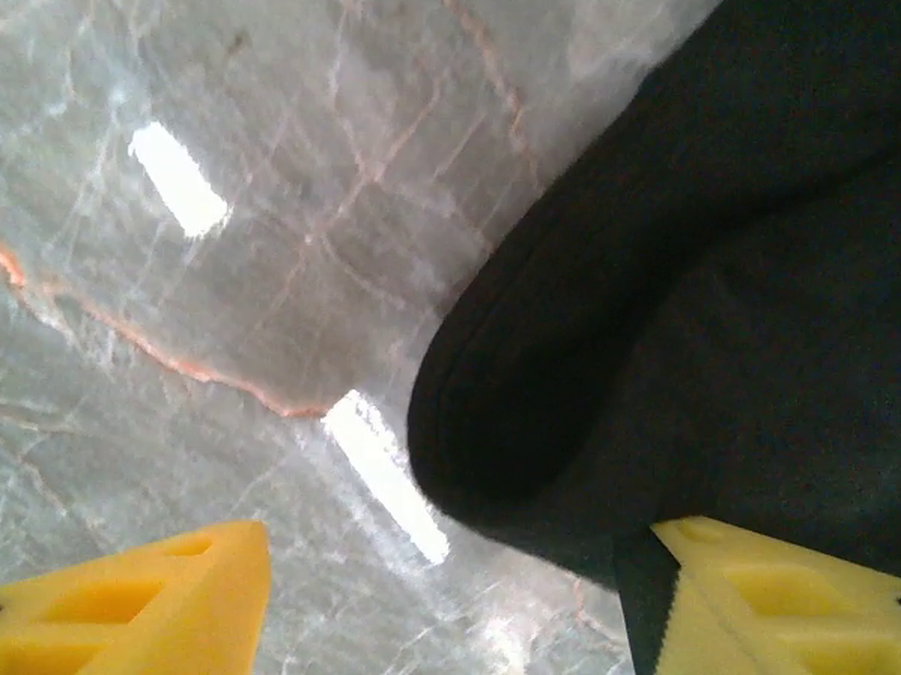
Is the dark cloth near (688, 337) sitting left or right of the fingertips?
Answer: Right
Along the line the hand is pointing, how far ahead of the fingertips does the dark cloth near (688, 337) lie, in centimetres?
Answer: Approx. 1.0 centimetres
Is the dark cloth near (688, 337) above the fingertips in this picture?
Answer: Yes
